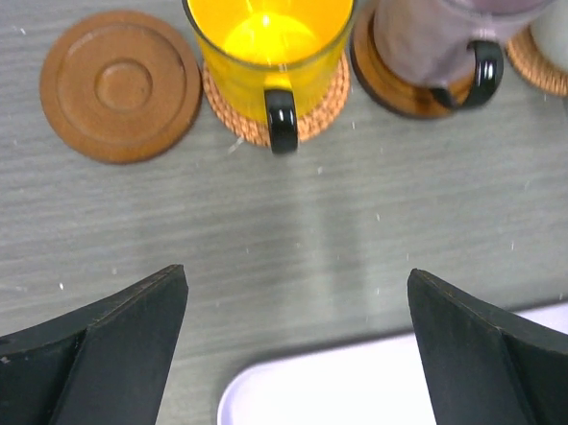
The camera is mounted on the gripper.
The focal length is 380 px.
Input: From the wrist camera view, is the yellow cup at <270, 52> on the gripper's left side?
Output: yes
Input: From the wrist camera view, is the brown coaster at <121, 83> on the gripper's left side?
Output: yes
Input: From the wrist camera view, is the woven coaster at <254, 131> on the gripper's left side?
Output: yes
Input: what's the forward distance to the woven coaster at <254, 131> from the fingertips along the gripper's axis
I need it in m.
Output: 0.142 m
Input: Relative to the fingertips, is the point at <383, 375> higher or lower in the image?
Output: lower
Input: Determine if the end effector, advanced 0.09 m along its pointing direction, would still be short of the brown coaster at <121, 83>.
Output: yes
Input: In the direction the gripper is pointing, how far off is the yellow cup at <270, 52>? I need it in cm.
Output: 17.8 cm
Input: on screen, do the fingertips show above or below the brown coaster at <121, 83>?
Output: below
